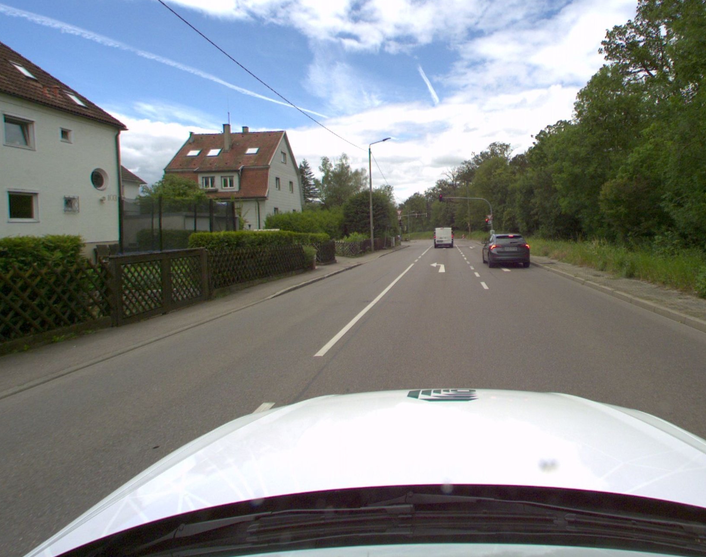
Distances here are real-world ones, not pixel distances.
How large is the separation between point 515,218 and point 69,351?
176 ft

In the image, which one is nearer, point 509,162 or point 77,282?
point 77,282

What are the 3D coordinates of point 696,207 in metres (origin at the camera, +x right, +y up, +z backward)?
(12.48, 2.43, -12.97)

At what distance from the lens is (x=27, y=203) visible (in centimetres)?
1997

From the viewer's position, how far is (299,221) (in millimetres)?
31461

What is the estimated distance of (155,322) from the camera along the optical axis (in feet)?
29.9

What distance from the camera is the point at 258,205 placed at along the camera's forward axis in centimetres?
3977

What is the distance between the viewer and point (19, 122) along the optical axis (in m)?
18.5

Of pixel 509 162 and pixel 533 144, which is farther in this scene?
pixel 509 162

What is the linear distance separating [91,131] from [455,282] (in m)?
18.9

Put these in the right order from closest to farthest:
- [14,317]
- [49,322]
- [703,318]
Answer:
[703,318] → [14,317] → [49,322]

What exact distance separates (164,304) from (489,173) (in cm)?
6200

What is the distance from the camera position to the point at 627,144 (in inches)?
946

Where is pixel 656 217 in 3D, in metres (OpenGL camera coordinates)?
(15.92, 3.04, -19.20)

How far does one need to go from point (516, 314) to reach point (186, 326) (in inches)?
235

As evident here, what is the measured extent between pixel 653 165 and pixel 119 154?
28922mm

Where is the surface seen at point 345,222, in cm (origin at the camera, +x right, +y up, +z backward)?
(-48, 538, -4056)

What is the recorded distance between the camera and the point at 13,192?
1830 centimetres

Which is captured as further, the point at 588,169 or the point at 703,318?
the point at 588,169

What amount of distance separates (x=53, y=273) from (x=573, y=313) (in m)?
8.63

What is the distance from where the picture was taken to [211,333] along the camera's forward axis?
775 centimetres

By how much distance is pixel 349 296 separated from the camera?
1092cm

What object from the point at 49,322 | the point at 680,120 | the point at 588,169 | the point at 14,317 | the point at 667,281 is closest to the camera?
the point at 14,317
